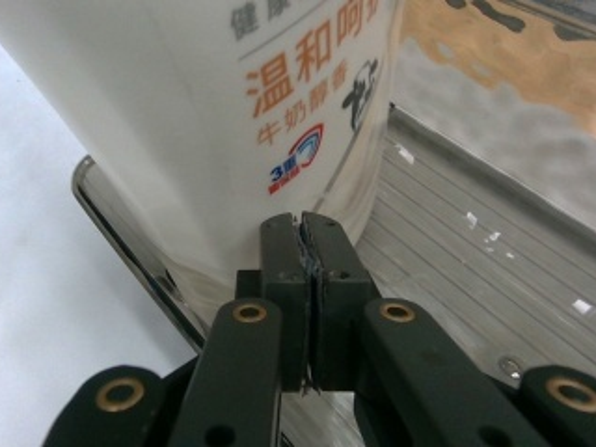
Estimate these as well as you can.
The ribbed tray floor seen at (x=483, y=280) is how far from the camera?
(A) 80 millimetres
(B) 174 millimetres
B
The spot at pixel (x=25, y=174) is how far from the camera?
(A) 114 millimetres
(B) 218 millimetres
B
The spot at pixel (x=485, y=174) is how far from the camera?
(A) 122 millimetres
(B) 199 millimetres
B
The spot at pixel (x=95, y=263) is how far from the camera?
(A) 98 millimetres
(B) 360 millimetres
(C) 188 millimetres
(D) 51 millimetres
C
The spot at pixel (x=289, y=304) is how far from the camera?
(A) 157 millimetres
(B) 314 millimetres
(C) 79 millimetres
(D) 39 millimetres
C
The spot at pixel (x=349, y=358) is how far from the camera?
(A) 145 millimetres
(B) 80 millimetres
B
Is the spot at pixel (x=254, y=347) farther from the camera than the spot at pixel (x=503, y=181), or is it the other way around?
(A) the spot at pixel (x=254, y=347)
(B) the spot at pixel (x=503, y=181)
B
